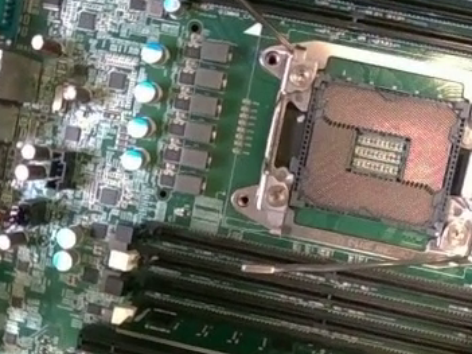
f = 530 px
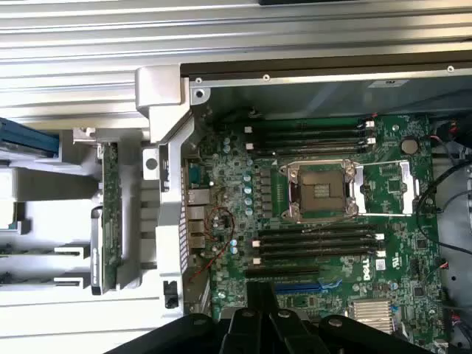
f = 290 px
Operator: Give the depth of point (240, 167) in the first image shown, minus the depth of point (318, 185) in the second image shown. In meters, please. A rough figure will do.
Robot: -0.15 meters
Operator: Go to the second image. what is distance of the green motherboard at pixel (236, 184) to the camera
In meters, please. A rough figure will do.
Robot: 0.36 meters
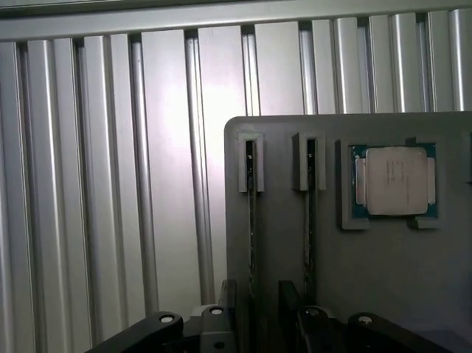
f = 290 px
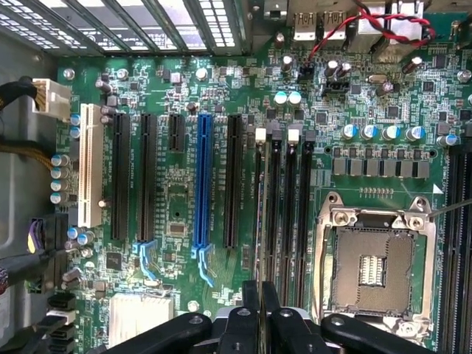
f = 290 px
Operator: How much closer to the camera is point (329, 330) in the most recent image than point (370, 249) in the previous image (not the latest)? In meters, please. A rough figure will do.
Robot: 0.10 meters
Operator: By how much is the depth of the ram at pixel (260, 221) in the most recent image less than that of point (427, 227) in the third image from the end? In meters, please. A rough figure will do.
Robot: 0.16 meters
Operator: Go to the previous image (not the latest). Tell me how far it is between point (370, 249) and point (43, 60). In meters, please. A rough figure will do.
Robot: 0.26 meters
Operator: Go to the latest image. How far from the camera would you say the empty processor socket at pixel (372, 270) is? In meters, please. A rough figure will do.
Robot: 0.19 meters
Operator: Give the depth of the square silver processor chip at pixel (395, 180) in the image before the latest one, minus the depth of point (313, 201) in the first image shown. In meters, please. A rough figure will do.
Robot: -0.03 meters
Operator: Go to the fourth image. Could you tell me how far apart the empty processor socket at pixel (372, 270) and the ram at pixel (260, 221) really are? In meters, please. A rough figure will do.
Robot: 0.08 meters
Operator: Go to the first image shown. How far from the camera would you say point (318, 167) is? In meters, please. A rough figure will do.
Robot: 0.20 meters
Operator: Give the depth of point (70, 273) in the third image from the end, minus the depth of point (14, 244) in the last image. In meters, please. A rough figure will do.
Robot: 0.17 meters
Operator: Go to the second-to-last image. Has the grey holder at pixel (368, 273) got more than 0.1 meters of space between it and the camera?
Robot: yes
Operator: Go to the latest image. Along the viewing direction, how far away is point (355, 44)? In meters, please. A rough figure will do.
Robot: 0.18 meters
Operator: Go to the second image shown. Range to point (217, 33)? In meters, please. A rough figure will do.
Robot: 0.39 meters
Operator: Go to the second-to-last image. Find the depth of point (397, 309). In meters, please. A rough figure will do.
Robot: 0.19 meters
